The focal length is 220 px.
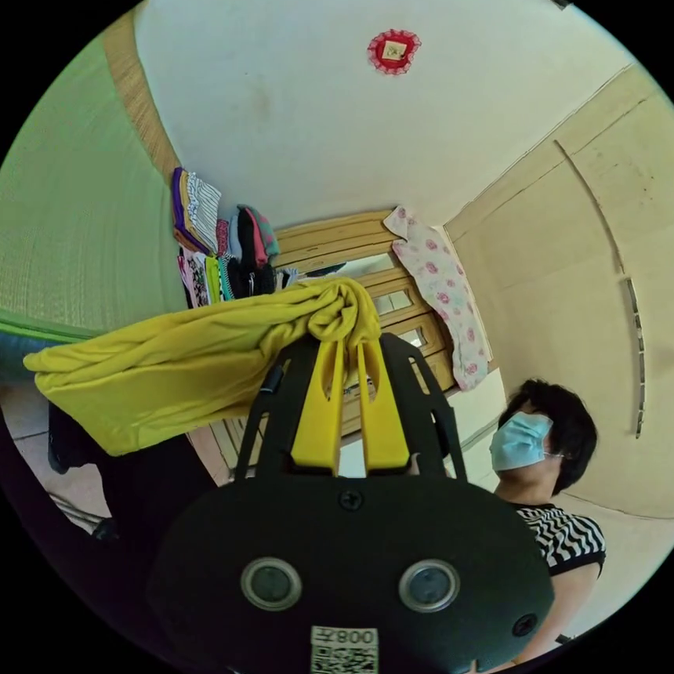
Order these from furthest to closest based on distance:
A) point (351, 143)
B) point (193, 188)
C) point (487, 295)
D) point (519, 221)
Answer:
1. point (487, 295)
2. point (519, 221)
3. point (351, 143)
4. point (193, 188)

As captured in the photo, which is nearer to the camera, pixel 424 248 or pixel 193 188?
pixel 193 188

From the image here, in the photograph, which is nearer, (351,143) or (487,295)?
(351,143)

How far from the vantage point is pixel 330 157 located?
1290mm

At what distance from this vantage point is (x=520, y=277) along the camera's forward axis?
6.486 ft

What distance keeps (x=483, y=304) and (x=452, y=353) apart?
1.286 metres

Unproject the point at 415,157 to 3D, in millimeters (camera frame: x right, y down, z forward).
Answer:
(643, -1528, 1427)

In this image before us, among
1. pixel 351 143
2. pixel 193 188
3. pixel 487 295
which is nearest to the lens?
pixel 193 188

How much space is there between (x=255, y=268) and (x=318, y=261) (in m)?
0.655

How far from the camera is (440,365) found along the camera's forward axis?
201.9 cm

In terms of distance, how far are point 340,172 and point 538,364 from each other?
294.8 centimetres

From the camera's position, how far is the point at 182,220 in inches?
31.78

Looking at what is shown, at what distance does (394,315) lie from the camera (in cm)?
205.7

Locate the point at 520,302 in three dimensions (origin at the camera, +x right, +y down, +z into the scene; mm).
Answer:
(2191, -407, 2061)

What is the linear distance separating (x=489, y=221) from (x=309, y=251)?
2300mm

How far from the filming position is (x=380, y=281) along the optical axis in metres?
2.062

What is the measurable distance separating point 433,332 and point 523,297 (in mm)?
1304

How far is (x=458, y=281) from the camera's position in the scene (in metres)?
2.096

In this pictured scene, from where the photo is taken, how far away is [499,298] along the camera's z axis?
234.9 centimetres

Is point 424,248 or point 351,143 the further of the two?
point 424,248

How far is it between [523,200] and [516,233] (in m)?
0.401

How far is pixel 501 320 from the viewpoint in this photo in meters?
2.388

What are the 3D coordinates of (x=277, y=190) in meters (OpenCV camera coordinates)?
(-0.479, -1.126, 1.458)
